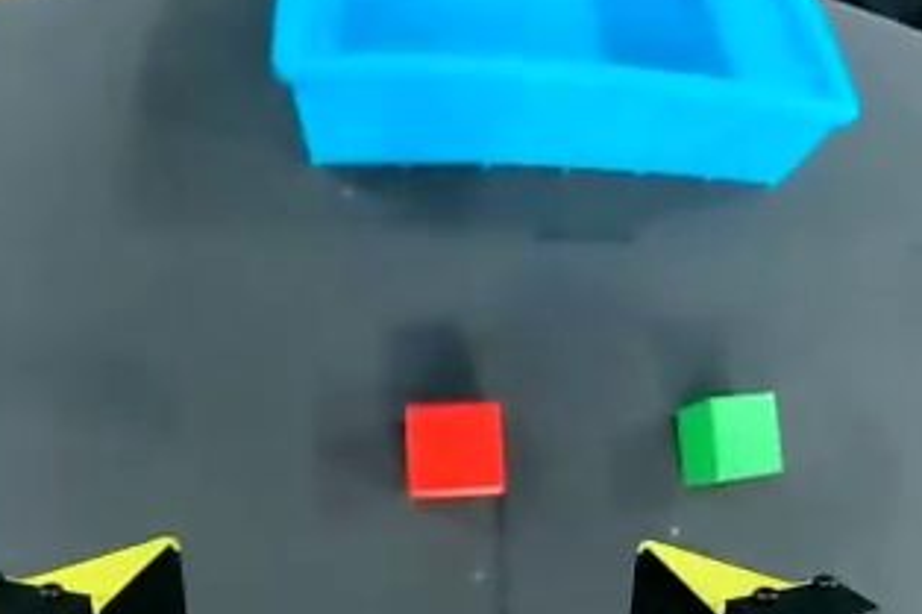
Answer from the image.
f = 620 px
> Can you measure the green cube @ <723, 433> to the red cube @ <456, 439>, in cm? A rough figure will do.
Around 10 cm.
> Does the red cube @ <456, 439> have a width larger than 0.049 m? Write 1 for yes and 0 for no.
0
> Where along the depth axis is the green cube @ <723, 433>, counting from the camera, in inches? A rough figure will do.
Around 8 in.
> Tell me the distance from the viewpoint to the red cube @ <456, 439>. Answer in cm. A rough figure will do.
Around 19 cm.
